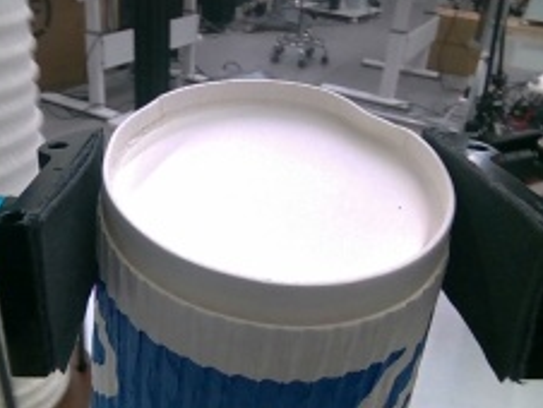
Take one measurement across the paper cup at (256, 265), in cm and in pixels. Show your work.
True size ≈ 5.3 cm
Endpoints: (99, 265), (443, 265)
Size in the image = 443 − 99 = 344 px
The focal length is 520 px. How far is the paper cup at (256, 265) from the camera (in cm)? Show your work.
Depth = focal length × true size ÷ size in the image = 520 × 5.3 ÷ 344 = 8.0 cm
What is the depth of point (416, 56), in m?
3.219
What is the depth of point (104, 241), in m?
0.083
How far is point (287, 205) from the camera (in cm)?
8.7
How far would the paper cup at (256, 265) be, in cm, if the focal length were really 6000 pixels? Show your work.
Depth = focal length × true size ÷ size in the image = 6000 × 5.3 ÷ 344 = 92.4 cm
